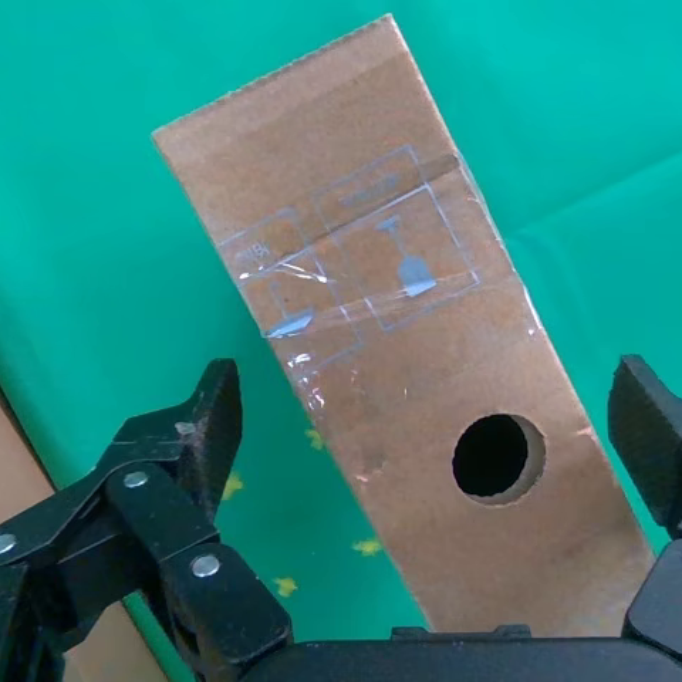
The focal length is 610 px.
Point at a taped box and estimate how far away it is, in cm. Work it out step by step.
Pixel: (314, 162)
Edges: (312, 418), (533, 308)
Span in the image = √((533 - 312)² + (418 - 308)²) = 247 px
Physical span ≈ 5.2 cm
Depth = focal length × physical span / span in the image = 610 × 5.2 / 247 = 12.8 cm
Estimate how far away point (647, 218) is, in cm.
23.0
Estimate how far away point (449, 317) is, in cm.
12.7
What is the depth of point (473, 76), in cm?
22.1
